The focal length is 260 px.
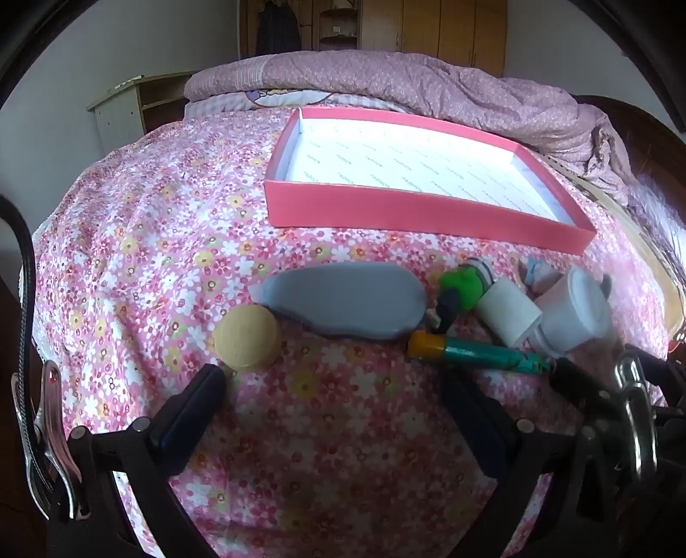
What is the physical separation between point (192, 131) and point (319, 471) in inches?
19.59

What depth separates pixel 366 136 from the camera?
25.0 cm

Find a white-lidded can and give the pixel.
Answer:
[575, 311]

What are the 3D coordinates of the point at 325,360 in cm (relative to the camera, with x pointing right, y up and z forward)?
(-0.3, -3.0, 11.5)

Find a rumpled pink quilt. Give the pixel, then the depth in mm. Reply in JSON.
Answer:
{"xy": [429, 82], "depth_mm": 566}

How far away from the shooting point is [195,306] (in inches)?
4.97

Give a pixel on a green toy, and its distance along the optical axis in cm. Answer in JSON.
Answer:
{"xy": [463, 289], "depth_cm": 11.0}

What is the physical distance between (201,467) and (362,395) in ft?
0.256

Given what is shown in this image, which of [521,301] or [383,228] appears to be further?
[383,228]

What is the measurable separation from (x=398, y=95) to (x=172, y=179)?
70.4 centimetres

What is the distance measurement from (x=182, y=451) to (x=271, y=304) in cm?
7.6

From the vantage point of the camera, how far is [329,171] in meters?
0.200

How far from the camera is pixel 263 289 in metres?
0.125

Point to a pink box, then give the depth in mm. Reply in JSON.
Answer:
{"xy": [412, 213], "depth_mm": 149}

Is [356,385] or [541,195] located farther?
[541,195]

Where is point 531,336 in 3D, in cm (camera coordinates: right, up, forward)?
(11.4, -2.5, 11.7)

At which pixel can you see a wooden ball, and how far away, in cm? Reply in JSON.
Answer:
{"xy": [248, 337], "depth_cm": 11.0}

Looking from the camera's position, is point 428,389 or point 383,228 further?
point 383,228

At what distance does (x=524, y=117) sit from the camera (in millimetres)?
457

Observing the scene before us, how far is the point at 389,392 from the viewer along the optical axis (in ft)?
0.351

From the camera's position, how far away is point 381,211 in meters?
0.149

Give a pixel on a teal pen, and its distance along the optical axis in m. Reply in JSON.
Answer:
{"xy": [476, 351], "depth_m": 0.101}

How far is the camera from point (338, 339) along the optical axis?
12.1 centimetres
